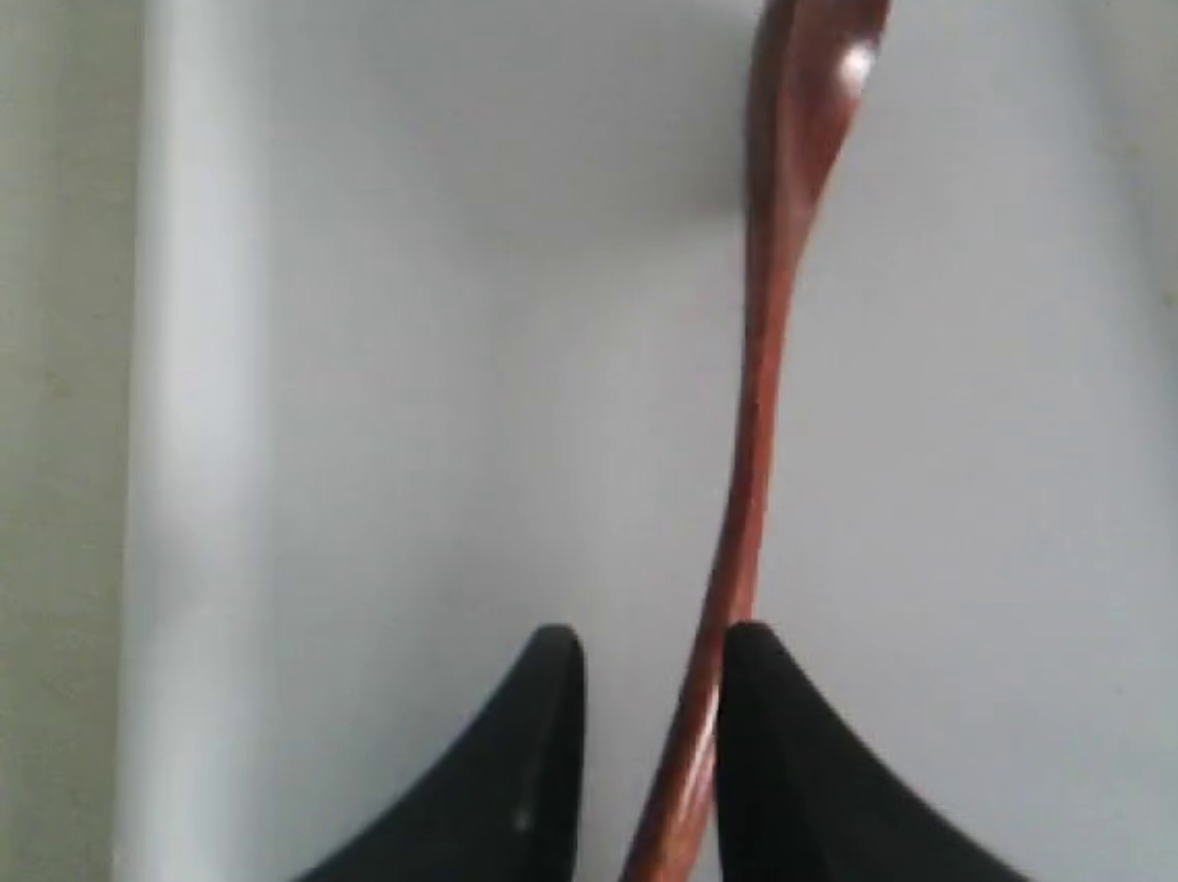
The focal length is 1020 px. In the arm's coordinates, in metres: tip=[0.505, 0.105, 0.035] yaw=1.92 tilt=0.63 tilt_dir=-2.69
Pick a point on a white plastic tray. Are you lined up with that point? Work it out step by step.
White plastic tray: pixel (439, 303)
Going straight down, the gripper lands at: (666, 702)
Error right in the image ≈ -0.041 m
Error up in the image ≈ 0.068 m
Image right, in the arm's axes = (cos(yaw), sin(yaw)) = (cos(1.92), sin(1.92)) = (-0.342, 0.940)
Image up, in the arm's axes = (-sin(yaw), cos(yaw)) = (-0.940, -0.342)
Move = error right × image right + error up × image up = -0.041 × (-0.342, 0.940) + 0.068 × (-0.940, -0.342) = (-0.050, -0.062) m
Target = tip + move = (0.505, 0.105) + (-0.050, -0.062) = (0.455, 0.043) m
Distance to move = √((-0.050)² + (-0.062)²) = 0.080 m
Lined up (within 0.02 m)? 0.080 ≥ 0.02, so no
